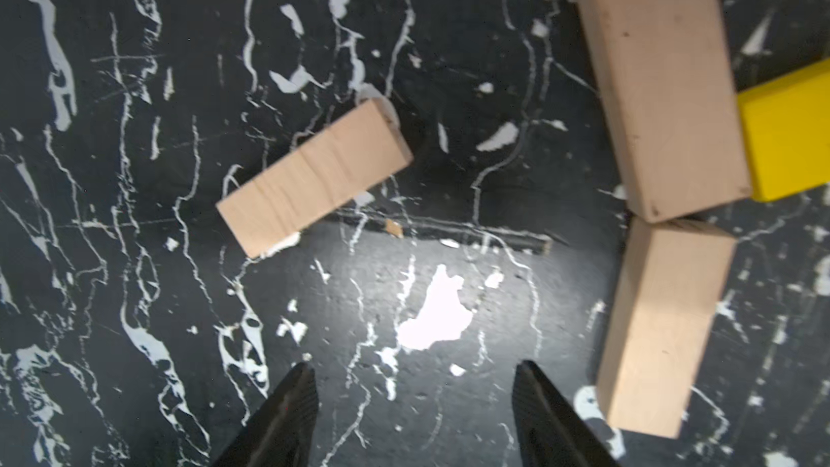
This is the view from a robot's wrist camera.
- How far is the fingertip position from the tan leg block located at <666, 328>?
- roughly 0.089 meters
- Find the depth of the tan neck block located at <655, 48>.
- roughly 0.098 meters
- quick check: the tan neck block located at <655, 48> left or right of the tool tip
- right
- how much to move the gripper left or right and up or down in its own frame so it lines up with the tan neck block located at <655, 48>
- 0.068 meters to the right and 0.076 meters up
